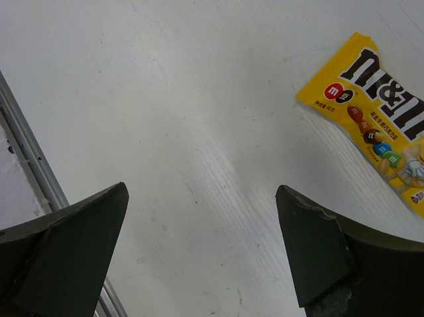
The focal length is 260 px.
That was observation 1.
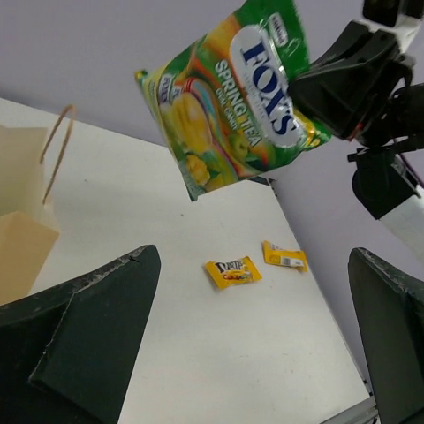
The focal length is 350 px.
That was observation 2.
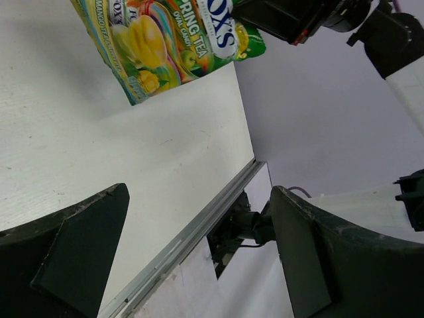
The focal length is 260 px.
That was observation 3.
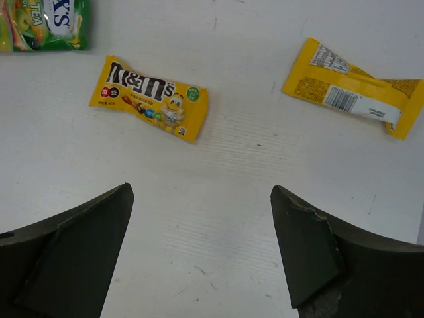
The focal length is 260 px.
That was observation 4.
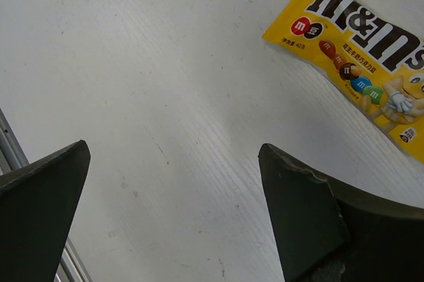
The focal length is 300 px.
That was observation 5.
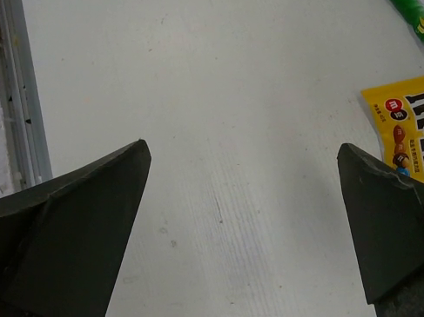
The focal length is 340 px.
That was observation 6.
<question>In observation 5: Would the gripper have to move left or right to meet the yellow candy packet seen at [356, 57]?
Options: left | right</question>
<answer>right</answer>
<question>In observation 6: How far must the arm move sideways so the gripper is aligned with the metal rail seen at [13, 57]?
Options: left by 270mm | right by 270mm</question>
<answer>left by 270mm</answer>
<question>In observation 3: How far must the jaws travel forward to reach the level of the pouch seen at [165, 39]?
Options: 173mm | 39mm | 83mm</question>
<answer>173mm</answer>
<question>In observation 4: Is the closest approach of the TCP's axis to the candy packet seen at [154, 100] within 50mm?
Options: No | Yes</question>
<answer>No</answer>
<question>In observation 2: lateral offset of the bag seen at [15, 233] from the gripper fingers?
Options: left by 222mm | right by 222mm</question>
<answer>left by 222mm</answer>
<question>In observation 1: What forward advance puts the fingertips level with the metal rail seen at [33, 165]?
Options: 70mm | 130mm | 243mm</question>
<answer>130mm</answer>
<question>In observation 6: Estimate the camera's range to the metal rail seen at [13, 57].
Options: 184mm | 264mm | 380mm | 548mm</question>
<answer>380mm</answer>
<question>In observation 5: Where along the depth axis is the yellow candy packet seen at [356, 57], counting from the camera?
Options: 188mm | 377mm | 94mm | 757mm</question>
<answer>188mm</answer>
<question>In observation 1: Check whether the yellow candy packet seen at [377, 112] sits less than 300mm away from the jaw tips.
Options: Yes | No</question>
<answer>Yes</answer>
